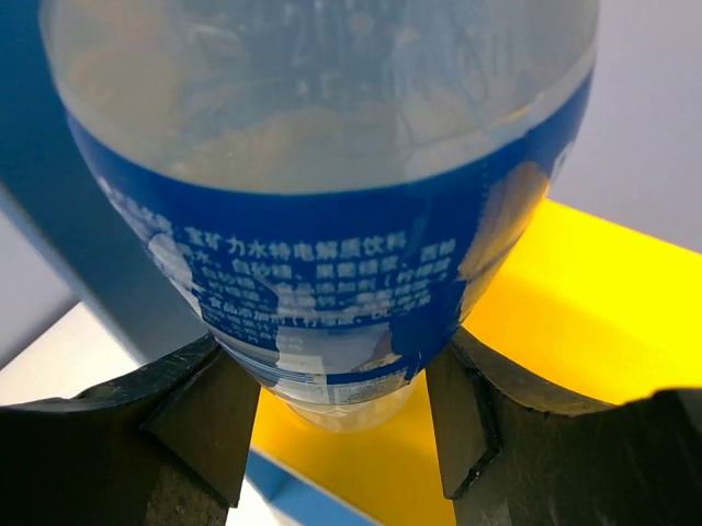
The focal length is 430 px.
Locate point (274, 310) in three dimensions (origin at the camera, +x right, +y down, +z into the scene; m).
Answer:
(-0.012, 0.007, 0.062)

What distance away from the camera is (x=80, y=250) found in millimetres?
110

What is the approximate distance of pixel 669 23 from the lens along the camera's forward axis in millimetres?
310

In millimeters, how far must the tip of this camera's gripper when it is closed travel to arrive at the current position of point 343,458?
61

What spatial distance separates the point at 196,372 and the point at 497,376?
0.201 feet

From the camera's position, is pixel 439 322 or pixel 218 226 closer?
pixel 218 226

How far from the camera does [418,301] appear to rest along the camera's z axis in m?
0.065

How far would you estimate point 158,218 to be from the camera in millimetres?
53

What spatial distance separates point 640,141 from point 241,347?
0.420 m

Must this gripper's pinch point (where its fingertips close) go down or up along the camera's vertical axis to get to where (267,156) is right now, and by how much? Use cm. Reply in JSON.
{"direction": "up", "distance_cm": 3.1}

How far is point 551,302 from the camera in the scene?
210mm

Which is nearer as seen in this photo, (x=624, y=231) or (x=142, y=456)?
(x=142, y=456)

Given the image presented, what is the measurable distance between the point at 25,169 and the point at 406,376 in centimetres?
9.4

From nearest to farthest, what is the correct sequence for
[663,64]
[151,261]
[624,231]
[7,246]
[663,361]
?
[151,261], [663,361], [624,231], [663,64], [7,246]

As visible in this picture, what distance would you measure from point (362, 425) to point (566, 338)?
0.106 metres

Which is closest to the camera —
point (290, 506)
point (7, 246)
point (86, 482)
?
point (86, 482)

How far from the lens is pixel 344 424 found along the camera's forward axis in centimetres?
15.1

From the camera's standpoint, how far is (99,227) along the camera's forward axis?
0.366 feet

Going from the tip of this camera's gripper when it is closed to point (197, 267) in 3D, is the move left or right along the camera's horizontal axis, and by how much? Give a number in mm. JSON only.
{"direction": "left", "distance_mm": 16}

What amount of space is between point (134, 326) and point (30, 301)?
458 mm

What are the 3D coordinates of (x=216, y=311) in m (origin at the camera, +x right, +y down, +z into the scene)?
(-0.021, 0.008, 0.064)

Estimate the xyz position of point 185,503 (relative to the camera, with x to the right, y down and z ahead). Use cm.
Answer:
(-2.7, 3.8, 6.7)

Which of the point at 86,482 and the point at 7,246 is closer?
the point at 86,482

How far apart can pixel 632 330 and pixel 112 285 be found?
8.53 inches

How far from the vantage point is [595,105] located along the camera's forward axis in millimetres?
373

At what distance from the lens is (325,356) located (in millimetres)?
74

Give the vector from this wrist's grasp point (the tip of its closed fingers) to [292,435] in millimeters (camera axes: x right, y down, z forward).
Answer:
(-22, 51, 22)
